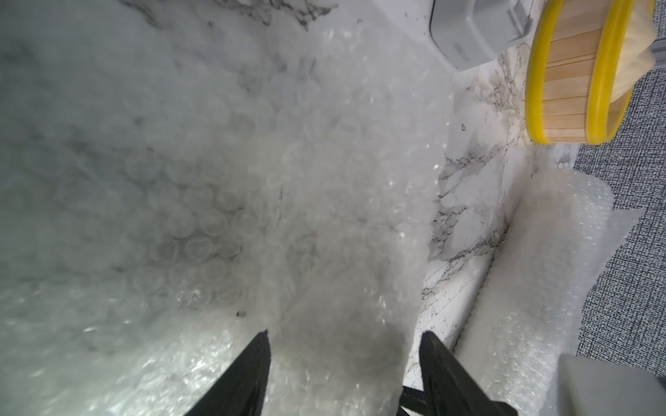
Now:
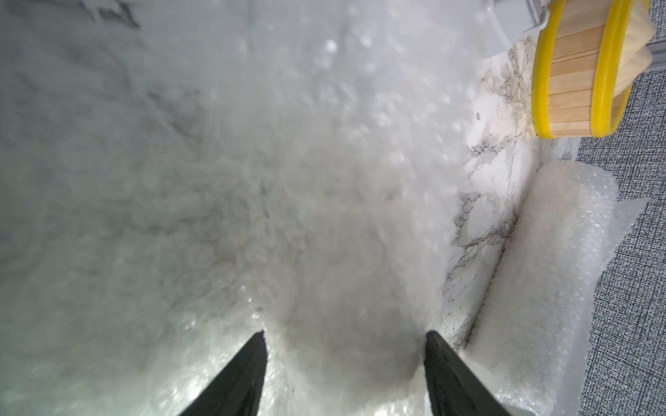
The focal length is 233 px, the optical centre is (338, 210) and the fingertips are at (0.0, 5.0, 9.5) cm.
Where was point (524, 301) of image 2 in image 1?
[510, 315]
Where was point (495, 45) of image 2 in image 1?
[479, 56]
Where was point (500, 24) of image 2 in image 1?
[482, 35]
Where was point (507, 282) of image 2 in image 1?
[494, 294]
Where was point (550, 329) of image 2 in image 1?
[535, 345]
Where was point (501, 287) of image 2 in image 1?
[488, 299]
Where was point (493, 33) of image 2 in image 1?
[475, 44]
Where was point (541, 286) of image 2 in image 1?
[528, 300]
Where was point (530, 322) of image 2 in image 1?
[515, 338]
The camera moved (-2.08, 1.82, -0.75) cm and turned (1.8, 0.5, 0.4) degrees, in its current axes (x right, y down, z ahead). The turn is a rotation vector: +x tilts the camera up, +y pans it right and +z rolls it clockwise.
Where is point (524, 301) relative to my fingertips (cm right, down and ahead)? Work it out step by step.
Match in image 1: (510, 315)
Lens distortion: small
Corrected for the turn = (510, 315) rotated by (-1.8, -0.5, -0.4) degrees = (510, 322)
Disparity in y = 322 - 301 = 21 px
Pixels from centre = 322 - 210 = 112 px
Depth = (focal length * move down - pixels from centre * move ahead) / disparity = (233 * 1.82 - 112 * (-0.75)) / 21 = (424.06 - (-84)) / 21 = 508.06 / 21 = 24.2 cm
Right of the camera ~ 19.4 cm
Down from the camera ~ 8.8 cm
Offset = (right, down, depth) - fingertips = (19.4, 8.8, 24.2) - (0.0, 5.0, 9.5) = (19.4, 3.8, 14.7) cm
Between the fingers? no
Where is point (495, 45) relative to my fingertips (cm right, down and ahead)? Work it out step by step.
Match in image 1: (479, 56)
Lens distortion: small
Corrected for the turn = (479, 56) rotated by (-1.8, -0.5, -0.4) degrees = (472, 66)
Disparity in x = 472 - 495 = -23 px
Pixels from centre = 472 - 338 = 134 px
Depth = (focal length * move right - pixels from centre * move ahead) / disparity = (233 * (-2.08) - 134 * (-0.75)) / (-23) = (-484.64 - (-100.5)) / (-23) = -384.14 / (-23) = 16.7 cm
Right of the camera ~ 11.2 cm
Down from the camera ~ -11.1 cm
Offset = (right, down, depth) - fingertips = (11.2, -11.1, 16.7) - (0.0, 5.0, 9.5) = (11.2, -16.1, 7.2) cm
Between the fingers? no
